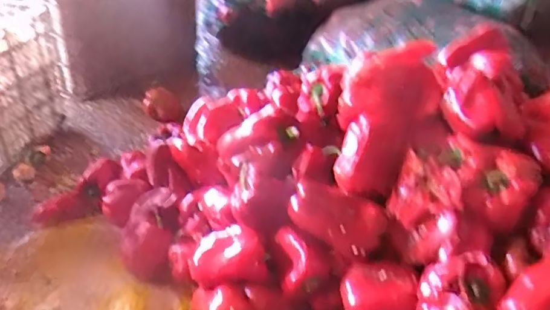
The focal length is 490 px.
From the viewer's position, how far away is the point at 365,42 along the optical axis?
106.0cm

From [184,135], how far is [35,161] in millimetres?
398

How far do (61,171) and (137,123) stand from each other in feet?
0.87

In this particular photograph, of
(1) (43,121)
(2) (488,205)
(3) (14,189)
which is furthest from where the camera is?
(1) (43,121)

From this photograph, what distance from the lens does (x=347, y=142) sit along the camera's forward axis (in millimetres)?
658

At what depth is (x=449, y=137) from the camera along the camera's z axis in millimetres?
630

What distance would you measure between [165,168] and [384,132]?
416 millimetres

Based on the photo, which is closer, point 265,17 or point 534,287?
point 534,287

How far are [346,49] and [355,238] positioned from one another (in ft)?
1.94

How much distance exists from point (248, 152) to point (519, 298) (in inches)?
15.83

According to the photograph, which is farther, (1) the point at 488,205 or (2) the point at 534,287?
(1) the point at 488,205

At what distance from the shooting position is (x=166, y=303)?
68.5 cm

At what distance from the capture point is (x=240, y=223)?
0.65 metres

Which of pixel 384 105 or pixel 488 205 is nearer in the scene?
pixel 488 205

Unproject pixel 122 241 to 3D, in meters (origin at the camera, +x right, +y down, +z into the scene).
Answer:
(-0.248, 0.141, 0.789)

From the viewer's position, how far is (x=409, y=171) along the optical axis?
1.993ft

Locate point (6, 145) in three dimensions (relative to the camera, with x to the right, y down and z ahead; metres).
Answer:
(-0.555, -0.019, 1.004)

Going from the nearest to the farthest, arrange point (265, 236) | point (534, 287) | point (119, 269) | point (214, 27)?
1. point (534, 287)
2. point (265, 236)
3. point (119, 269)
4. point (214, 27)

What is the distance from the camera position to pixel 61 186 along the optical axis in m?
0.98

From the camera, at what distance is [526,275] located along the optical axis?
0.51m

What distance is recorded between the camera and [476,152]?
0.61m

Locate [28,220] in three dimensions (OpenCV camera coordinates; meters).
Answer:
(-0.442, 0.117, 0.869)

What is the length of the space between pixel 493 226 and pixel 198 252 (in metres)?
0.38
